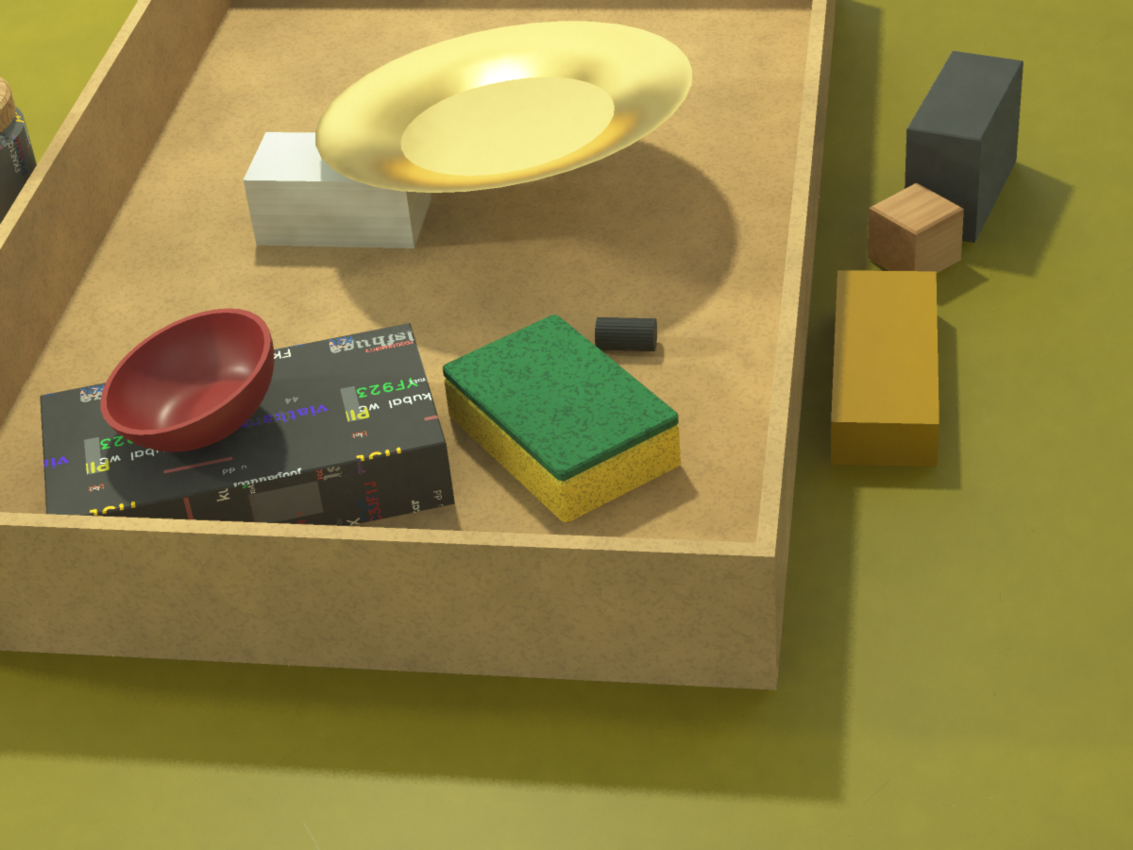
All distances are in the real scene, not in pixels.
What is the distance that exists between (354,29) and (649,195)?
0.279 meters

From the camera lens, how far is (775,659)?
854mm

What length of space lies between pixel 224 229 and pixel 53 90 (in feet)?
0.711

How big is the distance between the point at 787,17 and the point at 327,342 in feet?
1.446

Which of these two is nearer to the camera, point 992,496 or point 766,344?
point 992,496

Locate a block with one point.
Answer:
(886, 369)

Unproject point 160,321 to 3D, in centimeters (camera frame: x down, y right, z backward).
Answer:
(-5.4, -21.3, -109.6)

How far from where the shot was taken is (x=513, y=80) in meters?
1.170

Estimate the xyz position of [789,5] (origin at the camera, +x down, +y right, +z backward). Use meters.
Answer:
(-0.263, 0.140, -1.311)

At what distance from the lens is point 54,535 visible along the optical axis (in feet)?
2.844

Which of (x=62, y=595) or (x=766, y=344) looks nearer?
(x=62, y=595)

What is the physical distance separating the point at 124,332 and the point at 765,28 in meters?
0.450

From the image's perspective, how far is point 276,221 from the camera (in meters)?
1.133

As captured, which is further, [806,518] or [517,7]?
[517,7]

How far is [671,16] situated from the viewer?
4.301 ft

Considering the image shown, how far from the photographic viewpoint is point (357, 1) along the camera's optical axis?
135.8 cm

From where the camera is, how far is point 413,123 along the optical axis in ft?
3.756

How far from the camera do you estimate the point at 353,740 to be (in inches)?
33.88
